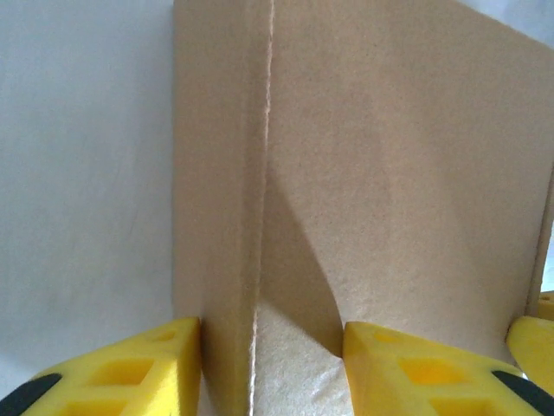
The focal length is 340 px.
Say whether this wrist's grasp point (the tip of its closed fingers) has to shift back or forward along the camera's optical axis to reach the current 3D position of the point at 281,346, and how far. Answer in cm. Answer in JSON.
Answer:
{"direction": "back", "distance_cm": 1.7}

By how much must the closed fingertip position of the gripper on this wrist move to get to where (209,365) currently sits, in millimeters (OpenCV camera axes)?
(-16, 3, -10)

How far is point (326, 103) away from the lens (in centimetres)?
7.5

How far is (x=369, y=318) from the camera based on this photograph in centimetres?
9.3

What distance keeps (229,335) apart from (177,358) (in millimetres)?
11

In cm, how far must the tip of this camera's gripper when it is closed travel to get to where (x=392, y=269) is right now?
3.8

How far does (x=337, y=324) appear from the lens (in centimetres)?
8.6

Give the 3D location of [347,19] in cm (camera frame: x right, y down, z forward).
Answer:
(1.6, -4.1, 7.4)

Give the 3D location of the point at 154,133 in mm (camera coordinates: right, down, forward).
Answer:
(-35, -23, 101)

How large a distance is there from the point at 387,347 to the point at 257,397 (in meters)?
0.030

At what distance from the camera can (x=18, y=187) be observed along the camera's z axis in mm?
86

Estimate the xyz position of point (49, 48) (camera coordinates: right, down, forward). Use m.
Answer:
(-0.056, -0.040, 0.084)

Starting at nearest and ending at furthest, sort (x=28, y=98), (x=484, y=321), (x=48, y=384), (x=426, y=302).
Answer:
(x=48, y=384) < (x=28, y=98) < (x=426, y=302) < (x=484, y=321)

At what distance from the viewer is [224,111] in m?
0.069

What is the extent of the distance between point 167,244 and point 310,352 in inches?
2.21

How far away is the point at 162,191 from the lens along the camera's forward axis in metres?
0.105

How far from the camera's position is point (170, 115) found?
0.103 meters

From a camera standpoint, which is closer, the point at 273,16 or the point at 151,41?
the point at 273,16

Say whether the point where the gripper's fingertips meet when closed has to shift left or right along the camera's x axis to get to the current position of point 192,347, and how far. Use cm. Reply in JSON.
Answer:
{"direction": "left", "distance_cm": 1.9}

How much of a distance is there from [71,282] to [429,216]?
4.16 inches

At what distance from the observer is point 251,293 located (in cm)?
6.9

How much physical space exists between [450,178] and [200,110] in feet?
0.249

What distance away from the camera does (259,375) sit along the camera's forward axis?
0.241ft

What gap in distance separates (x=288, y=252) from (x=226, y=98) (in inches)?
1.37

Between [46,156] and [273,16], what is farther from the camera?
[46,156]

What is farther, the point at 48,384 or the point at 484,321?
the point at 484,321

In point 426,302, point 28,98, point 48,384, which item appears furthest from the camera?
point 426,302
